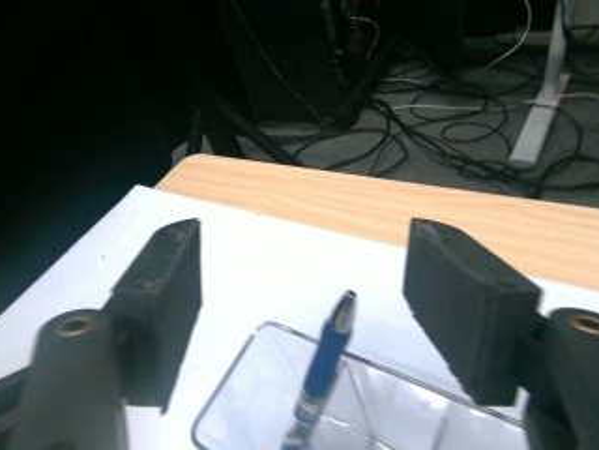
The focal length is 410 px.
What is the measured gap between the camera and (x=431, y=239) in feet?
0.293

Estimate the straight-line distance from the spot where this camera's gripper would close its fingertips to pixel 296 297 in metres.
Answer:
0.214

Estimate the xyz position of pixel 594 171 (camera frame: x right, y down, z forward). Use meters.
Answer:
(0.797, -0.145, 1.167)

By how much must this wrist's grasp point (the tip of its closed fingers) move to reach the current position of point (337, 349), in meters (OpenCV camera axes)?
(0.015, 0.041, 0.050)

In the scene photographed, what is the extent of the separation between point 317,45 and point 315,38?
25mm

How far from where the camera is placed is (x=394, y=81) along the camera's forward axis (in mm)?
1777

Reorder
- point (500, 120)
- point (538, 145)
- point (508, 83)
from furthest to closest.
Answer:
point (508, 83) > point (500, 120) > point (538, 145)

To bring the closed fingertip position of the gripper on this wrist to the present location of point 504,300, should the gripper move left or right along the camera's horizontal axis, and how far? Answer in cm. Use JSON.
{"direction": "right", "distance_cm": 3.4}

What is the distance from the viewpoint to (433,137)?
143.9 centimetres

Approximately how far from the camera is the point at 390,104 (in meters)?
1.664

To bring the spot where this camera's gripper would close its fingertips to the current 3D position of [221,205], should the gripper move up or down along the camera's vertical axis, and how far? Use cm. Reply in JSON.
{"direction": "up", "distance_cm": 3.1}

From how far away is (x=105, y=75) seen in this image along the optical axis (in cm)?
110.4

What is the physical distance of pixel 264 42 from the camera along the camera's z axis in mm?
1380

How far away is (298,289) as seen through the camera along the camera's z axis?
326mm

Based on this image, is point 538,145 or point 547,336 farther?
point 538,145

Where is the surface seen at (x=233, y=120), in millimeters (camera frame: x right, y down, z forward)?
(-236, -367, 1420)

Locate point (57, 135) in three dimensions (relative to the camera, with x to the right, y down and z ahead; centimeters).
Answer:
(-60.7, -22.3, 96.6)

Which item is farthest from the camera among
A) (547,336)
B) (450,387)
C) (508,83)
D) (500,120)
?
(508,83)

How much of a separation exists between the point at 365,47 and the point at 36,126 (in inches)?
51.10

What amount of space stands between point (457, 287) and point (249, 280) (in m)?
0.279

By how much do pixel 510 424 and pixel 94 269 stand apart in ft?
1.247

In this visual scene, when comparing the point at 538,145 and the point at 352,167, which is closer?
the point at 538,145

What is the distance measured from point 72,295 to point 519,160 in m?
1.230

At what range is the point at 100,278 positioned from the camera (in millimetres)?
397

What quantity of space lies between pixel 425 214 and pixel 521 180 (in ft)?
3.222

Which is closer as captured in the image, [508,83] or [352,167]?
[352,167]

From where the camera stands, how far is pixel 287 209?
42.9cm
